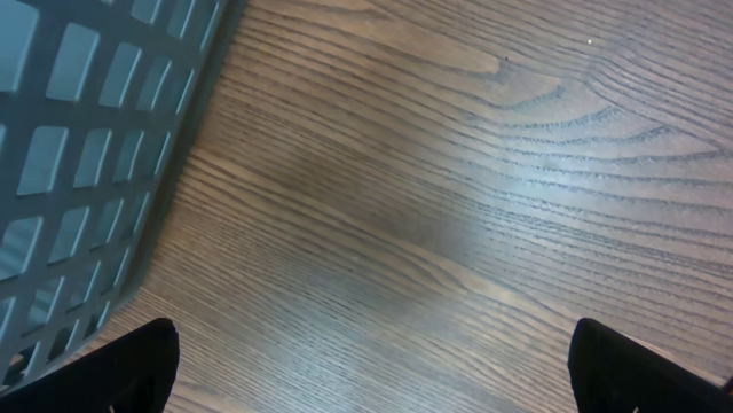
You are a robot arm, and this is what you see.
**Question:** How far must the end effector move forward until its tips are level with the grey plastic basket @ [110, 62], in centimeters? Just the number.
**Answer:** 8.3

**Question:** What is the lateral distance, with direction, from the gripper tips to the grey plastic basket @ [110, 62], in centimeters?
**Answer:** left: 10.0

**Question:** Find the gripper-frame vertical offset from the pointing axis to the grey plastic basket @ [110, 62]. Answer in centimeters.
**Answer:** up: 6.0

